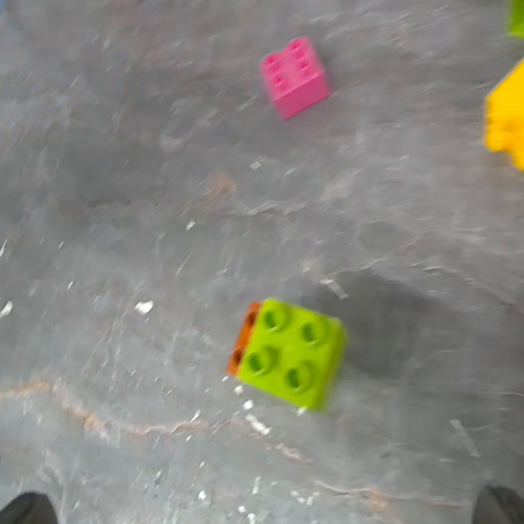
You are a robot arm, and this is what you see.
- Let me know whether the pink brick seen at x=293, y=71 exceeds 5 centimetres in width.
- no
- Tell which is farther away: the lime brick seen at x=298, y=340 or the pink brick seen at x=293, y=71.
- When the lime brick seen at x=298, y=340 and the pink brick seen at x=293, y=71 are compared by camera distance, the farther is the pink brick.
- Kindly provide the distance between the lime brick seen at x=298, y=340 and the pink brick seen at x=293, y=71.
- The actual distance between the lime brick seen at x=298, y=340 and the pink brick seen at x=293, y=71 is close to 16.6 centimetres.
